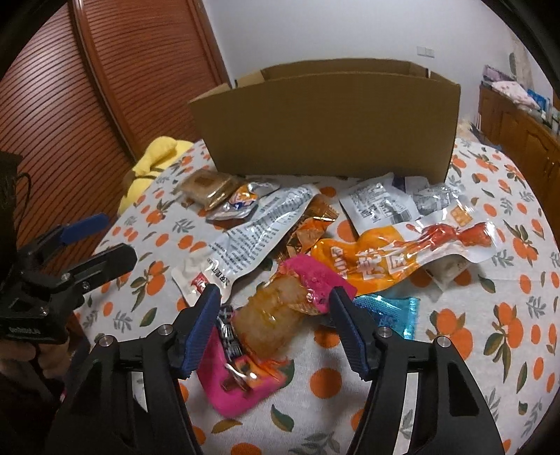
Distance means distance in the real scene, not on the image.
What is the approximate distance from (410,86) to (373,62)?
23.3cm

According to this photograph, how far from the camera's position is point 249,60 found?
1.615 metres

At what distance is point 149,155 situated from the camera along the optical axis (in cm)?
58.2

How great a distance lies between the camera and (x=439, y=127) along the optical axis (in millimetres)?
142

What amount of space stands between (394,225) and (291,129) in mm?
142

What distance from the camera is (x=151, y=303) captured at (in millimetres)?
181

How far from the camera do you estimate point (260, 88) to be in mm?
180

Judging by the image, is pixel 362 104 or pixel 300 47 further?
pixel 300 47

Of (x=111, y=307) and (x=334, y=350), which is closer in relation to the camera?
(x=334, y=350)

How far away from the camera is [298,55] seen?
4.813ft

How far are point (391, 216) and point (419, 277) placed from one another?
58mm

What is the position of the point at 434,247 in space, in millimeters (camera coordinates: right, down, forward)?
(122, 12, 130)

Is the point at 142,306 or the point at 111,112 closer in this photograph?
the point at 142,306

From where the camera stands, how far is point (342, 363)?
0.378ft

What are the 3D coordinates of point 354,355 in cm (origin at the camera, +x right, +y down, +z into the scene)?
(3.1, 4.8, 7.0)

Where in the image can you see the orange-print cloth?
(467, 341)

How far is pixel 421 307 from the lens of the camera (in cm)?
12.2

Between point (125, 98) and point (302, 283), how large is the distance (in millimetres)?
914
